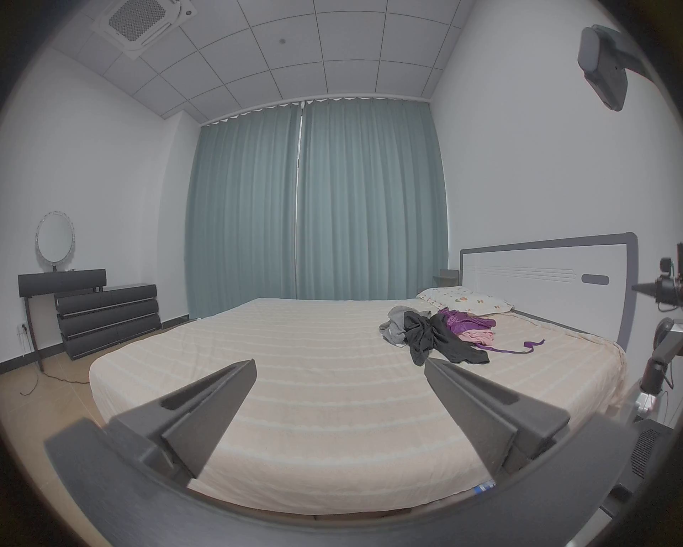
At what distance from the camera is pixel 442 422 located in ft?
0.94

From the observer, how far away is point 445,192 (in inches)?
71.99

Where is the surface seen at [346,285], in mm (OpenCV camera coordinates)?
(62, 124, 1939)

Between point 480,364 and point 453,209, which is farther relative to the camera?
point 453,209

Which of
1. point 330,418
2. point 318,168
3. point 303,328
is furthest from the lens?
point 318,168

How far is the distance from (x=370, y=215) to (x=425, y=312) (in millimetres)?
1319

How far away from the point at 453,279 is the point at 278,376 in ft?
5.77

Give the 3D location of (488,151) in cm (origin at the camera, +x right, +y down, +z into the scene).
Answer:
(115.5, -95.7, 102.2)

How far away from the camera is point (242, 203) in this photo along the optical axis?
76.59 inches

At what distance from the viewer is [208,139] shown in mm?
1935

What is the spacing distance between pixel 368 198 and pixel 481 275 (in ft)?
4.37

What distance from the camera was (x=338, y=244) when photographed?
1.92 metres

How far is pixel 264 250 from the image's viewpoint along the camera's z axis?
6.422 ft

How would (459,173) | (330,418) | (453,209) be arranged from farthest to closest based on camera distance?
(453,209)
(459,173)
(330,418)

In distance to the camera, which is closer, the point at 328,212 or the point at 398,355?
the point at 398,355

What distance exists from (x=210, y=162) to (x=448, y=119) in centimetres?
299.6

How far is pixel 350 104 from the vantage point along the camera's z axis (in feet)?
5.99

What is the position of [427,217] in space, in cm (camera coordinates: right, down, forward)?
(95.2, -61.7, 187.2)

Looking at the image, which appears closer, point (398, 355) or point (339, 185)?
point (398, 355)

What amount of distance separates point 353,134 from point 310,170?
0.68m

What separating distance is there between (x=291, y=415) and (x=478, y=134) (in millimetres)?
2088

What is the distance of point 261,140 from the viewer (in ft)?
6.23

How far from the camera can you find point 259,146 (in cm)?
190.3
